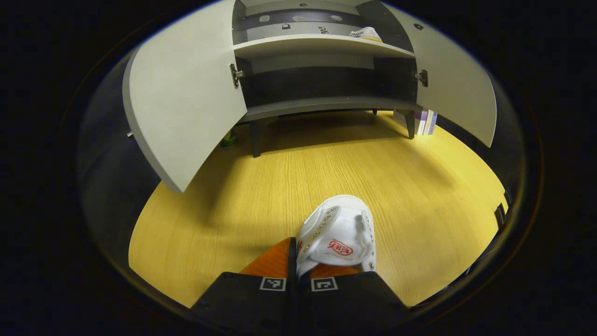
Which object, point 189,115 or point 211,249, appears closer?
point 189,115

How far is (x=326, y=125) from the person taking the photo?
48.9 cm

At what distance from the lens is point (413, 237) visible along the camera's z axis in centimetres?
15.0

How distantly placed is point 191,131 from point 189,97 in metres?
0.044

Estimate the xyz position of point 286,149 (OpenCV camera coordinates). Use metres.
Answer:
(-0.031, -0.061, 0.392)

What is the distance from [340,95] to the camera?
1.131 feet

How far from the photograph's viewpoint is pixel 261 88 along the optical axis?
46.3 centimetres

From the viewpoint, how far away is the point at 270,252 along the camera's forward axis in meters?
0.111

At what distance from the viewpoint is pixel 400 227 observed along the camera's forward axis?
172 mm

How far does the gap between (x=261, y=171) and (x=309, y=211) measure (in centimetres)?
16.0

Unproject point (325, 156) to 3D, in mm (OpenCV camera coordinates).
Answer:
(63, -35, 344)

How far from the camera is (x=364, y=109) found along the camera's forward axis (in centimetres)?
58.7

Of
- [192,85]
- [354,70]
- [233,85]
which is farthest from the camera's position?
[354,70]

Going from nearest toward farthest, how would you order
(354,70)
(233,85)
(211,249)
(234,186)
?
(211,249) → (233,85) → (234,186) → (354,70)

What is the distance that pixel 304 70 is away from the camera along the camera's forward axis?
42.9 centimetres

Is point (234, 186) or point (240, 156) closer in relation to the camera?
point (234, 186)

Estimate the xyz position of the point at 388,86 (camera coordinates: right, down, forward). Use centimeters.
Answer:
(32.4, -33.7, 38.1)

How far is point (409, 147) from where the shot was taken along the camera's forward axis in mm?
329

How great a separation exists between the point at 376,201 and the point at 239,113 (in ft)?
0.994

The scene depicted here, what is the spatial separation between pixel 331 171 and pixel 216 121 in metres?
0.234

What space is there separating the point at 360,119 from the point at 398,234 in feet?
1.578

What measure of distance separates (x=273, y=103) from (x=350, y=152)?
0.230 metres

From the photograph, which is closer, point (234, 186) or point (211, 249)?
point (211, 249)
